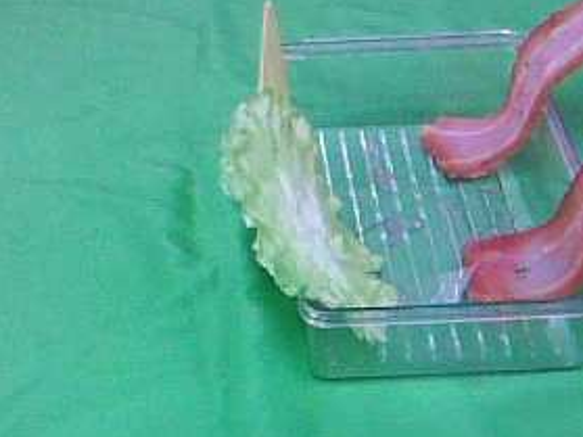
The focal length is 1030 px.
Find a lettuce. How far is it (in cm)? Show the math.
Pixel: (306, 247)
Edges: (238, 109), (345, 305)
Size in the image = sqrt((345 - 238)^2 + (305 - 109)^2) = 223 px
Actual size: about 9.4 cm
Distance from the camera = focal length * actual size / size in the image = 1030 * 9.4 / 223 = 43.4 cm
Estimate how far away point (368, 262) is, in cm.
47.9
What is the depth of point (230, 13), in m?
0.641
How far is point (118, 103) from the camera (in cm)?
58.1
